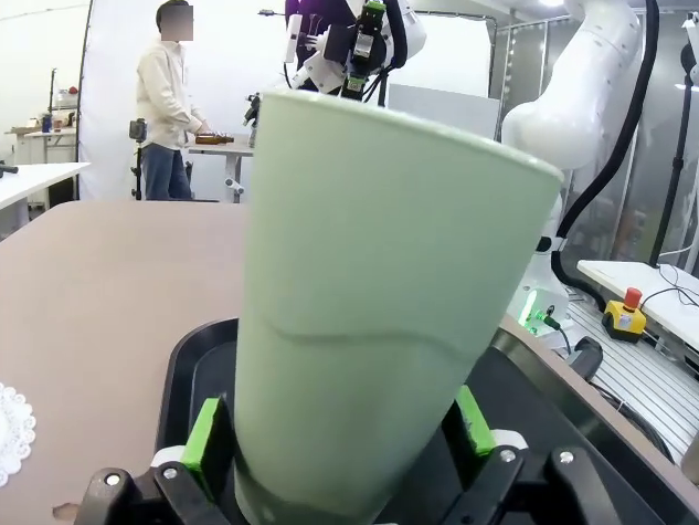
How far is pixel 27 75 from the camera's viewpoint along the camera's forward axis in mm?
3054

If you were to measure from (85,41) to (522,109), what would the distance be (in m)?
3.19

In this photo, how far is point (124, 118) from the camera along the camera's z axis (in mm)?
2544

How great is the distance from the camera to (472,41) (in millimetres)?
3043

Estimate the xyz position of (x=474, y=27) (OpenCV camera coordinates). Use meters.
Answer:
(1.108, -2.079, 3.005)

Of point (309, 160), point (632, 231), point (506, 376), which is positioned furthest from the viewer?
point (632, 231)

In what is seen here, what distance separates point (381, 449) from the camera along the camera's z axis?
3.73 inches

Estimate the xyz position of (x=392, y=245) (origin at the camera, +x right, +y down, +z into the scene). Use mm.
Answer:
(7, -3, 69)

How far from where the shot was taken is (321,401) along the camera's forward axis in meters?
0.09

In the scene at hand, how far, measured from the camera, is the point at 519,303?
61.4 cm

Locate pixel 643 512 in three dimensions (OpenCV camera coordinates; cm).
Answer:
(16.6, 13.9, 14.8)

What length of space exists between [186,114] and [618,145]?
191.5cm

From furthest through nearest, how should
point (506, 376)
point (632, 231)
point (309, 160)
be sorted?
point (632, 231) → point (506, 376) → point (309, 160)

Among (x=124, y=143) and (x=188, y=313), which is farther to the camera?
(x=124, y=143)

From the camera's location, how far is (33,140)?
2553 mm

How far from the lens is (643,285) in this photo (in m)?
0.81

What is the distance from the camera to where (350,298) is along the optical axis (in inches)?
2.92

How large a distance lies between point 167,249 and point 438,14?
3458mm

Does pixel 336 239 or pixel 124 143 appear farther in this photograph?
pixel 124 143

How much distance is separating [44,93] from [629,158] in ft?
18.44

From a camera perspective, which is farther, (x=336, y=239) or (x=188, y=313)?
(x=188, y=313)

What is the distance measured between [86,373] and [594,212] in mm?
3462

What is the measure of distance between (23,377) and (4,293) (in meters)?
0.14
